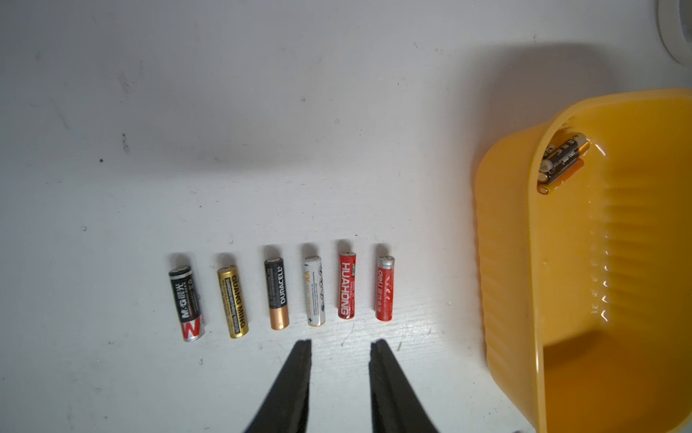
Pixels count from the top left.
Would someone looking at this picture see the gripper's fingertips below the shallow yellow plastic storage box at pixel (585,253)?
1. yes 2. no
1.
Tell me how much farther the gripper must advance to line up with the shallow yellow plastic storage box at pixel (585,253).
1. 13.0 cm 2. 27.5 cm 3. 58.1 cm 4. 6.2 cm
1.
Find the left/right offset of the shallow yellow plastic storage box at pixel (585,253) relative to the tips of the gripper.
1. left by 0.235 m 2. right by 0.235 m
2.
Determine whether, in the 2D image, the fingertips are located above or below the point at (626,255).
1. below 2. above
1.
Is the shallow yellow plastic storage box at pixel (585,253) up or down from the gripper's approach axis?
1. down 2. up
1.
